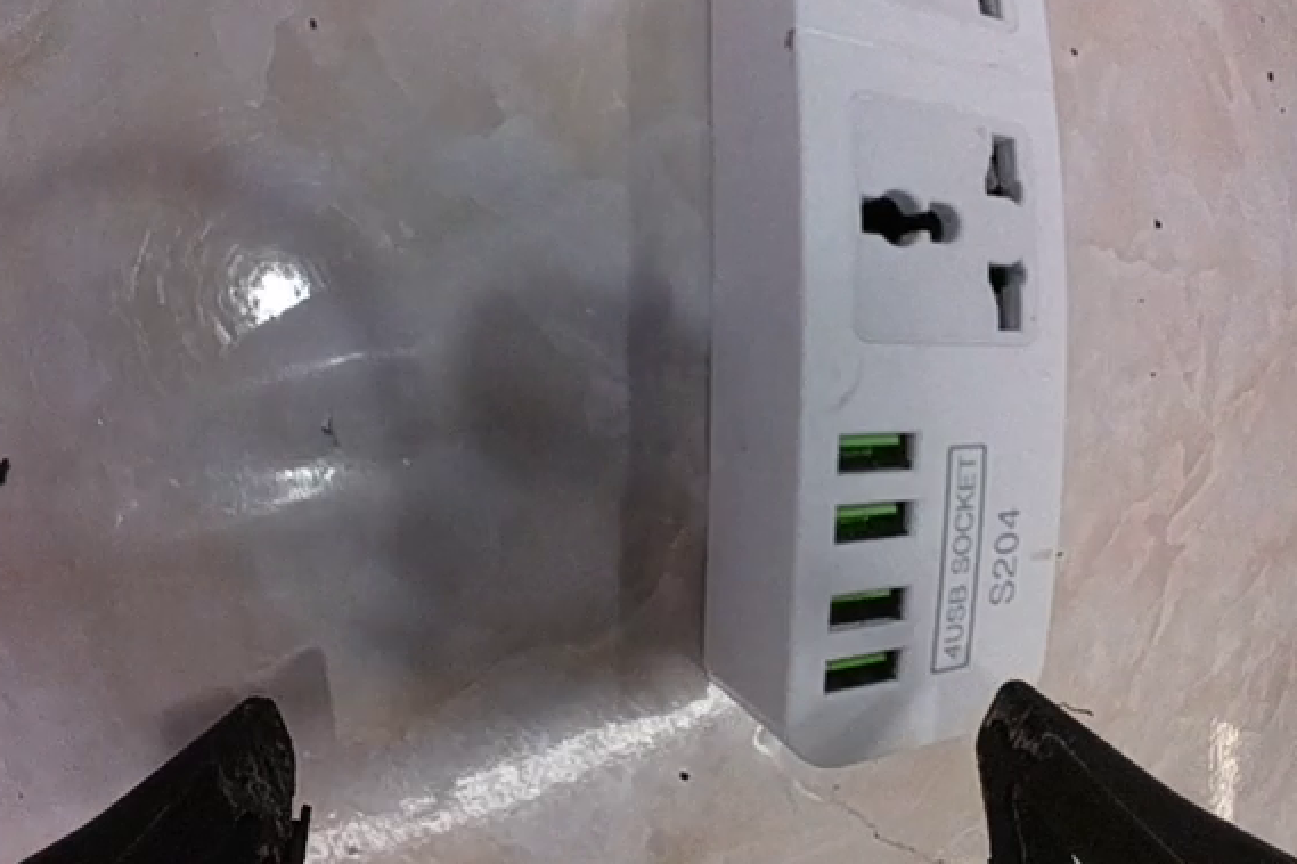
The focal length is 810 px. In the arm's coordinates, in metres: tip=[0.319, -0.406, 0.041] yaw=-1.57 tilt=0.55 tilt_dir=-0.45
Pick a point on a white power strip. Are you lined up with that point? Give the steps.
White power strip: at (892, 320)
Where the gripper would land: (584, 663)
Gap right in the picture ≈ 0.037 m
Gap up in the picture ≈ 0.053 m
Picture right, in the arm's axes = (cos(yaw), sin(yaw)) = (cos(-1.57), sin(-1.57)) = (0.001, -1.000)
Picture up, in the arm's axes = (-sin(yaw), cos(yaw)) = (1.000, 0.001)
Move = gap right · picture right + gap up · picture up = 0.037 · (0.001, -1.000) + 0.053 · (1.000, 0.001) = (0.053, -0.037) m
Target = tip + move = (0.319, -0.406) + (0.053, -0.037) = (0.372, -0.443) m
Length of the move = √(0.053² + (-0.037)²) = 0.065 m
Lined up (within 0.02 m)? 0.065 ≥ 0.02, so no
